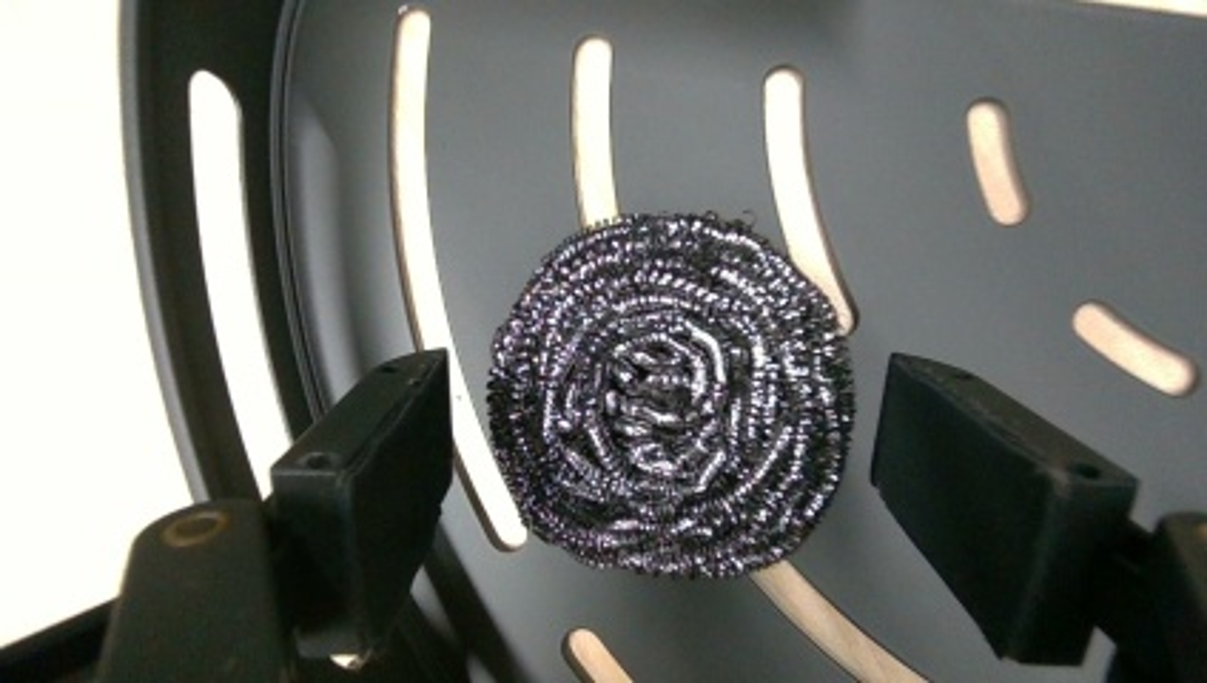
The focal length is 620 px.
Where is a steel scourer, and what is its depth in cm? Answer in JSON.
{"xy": [673, 391], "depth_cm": 9.3}
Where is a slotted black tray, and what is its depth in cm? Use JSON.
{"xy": [997, 86], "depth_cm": 12.7}
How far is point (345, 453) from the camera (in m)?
0.07
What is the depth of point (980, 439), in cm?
7.5
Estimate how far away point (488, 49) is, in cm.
13.6
